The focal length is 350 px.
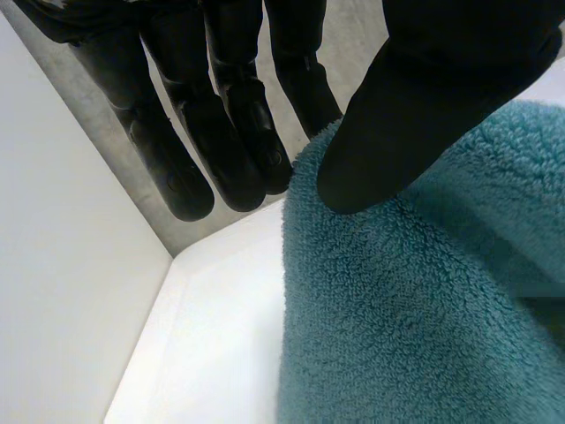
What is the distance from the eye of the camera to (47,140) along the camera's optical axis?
530 millimetres

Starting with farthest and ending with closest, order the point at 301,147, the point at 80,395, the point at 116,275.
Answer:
the point at 301,147 → the point at 116,275 → the point at 80,395

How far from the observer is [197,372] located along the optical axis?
370mm

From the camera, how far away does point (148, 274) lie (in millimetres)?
617

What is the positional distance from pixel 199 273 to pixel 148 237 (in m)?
0.162

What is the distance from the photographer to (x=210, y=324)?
1.452ft

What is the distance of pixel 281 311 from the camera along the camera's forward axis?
15.64 inches

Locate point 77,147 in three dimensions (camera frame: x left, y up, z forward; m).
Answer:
(0.362, 0.119, 0.604)

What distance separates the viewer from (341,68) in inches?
26.08

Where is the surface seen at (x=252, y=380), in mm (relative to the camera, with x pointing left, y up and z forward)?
(29, -155, 324)

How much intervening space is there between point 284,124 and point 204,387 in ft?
1.637

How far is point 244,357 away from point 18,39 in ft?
2.171

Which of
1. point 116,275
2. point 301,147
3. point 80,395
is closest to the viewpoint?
point 80,395

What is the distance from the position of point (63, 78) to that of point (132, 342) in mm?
489

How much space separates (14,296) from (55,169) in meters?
0.233

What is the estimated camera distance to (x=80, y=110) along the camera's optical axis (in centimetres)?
64.6

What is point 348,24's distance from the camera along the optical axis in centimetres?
63.7

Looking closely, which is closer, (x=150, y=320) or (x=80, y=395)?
(x=80, y=395)

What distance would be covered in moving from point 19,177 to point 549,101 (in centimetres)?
79.3

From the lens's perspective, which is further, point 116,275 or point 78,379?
point 116,275

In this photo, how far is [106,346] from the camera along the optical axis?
0.435m

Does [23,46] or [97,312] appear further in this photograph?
[23,46]

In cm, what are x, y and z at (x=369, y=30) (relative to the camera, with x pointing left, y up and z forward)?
(-16.1, 34.5, 64.4)
